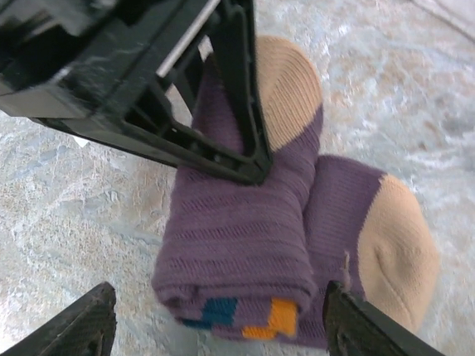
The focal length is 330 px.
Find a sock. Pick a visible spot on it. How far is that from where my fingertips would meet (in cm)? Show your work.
Where the fingertips would meet: at (219, 300), depth ≈ 9.5 cm
Sock: at (232, 268), depth ≈ 10.5 cm
Forward = object depth − fingertip depth = 10.5 − 9.5 = 1.0 cm
Right of the fingertips ≈ 0.4 cm
Down from the fingertips ≈ -0.7 cm
Distance = √(forward² + right² + down²) = √(1.0² + 0.4² + (-0.7)²) = 1.3 cm
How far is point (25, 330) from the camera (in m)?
0.128
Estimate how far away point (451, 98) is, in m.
0.202
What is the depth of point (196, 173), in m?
0.118
